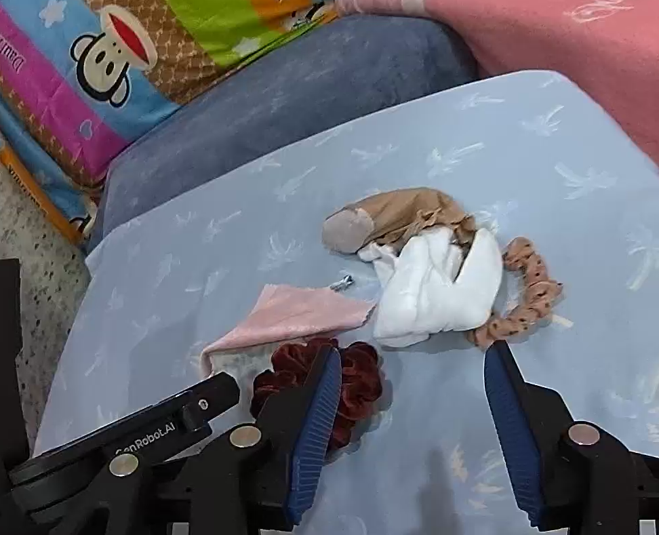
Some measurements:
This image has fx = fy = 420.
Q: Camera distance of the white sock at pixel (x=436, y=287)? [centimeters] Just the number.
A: 22.7
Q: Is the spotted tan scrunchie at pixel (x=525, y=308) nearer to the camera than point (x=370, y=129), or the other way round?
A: spotted tan scrunchie at pixel (x=525, y=308)
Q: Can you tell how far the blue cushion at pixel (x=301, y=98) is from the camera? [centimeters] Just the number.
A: 64.5
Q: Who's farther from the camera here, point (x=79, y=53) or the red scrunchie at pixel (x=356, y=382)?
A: point (x=79, y=53)
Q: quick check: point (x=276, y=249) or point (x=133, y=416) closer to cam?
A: point (x=133, y=416)
